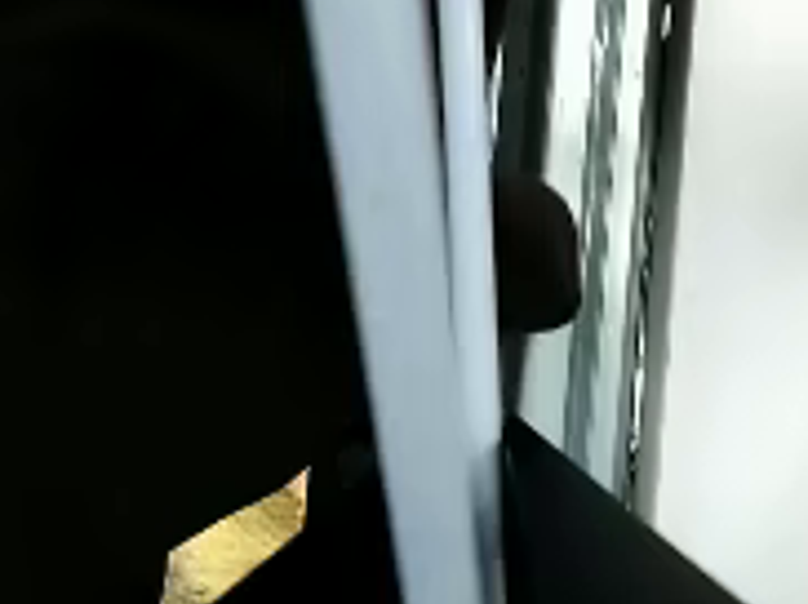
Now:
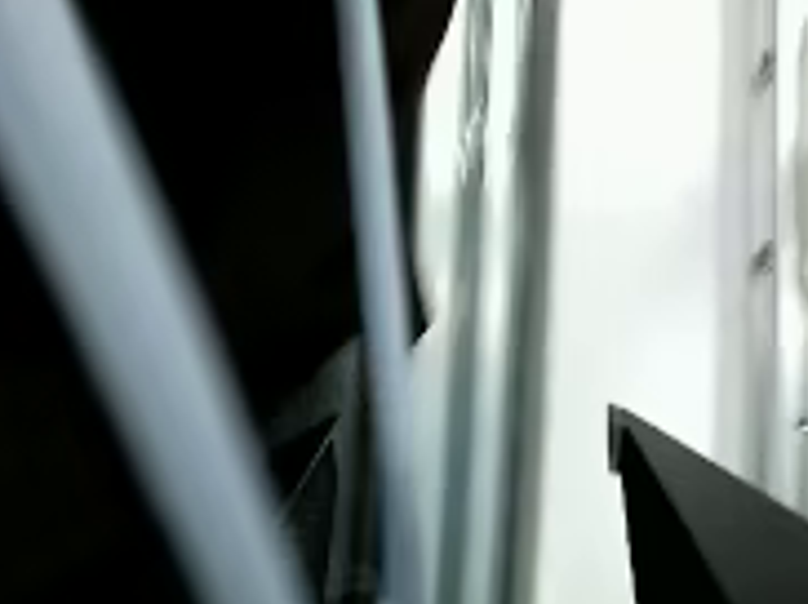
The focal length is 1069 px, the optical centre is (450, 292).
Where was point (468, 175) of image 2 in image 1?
[586, 120]
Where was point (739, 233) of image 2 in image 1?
out of view
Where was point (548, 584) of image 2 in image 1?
[662, 520]
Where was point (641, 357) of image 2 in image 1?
[763, 301]
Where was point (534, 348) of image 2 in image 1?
[652, 291]
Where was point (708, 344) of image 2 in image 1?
out of view
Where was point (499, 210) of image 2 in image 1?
[617, 155]
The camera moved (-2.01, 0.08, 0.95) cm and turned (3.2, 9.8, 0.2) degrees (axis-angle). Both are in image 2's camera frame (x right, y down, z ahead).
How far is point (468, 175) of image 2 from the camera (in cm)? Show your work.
In image 1: (586, 120)
Lens distortion: small
Without the rotation = (586, 120) rotated by (-3.2, -9.8, -0.2) degrees = (402, 182)
Shift in x = 402 - 468 = -66 px
Pixels from centre = 402 - 450 = -48 px
Depth = (focal length * move right - pixels from centre * move ahead) / shift = (1069 * (-2.01) - (-48) * 0.95) / (-66) = (-2148.69 - (-45.6)) / (-66) = -2103.09 / (-66) = 31.9 cm
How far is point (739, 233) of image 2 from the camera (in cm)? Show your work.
In image 1: out of view, so can't triangulate
Depth ≈ 34.9 cm
